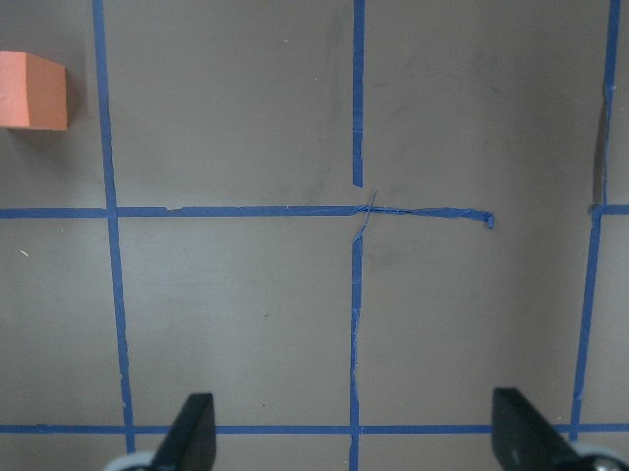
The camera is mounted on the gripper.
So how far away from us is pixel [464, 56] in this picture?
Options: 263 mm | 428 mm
428 mm

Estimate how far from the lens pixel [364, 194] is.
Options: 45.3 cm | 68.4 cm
45.3 cm

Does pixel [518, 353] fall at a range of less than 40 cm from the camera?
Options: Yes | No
No

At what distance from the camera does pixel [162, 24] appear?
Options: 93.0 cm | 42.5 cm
42.5 cm

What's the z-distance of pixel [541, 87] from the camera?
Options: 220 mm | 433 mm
433 mm

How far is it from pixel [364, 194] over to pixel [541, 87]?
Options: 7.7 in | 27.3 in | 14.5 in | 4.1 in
7.7 in

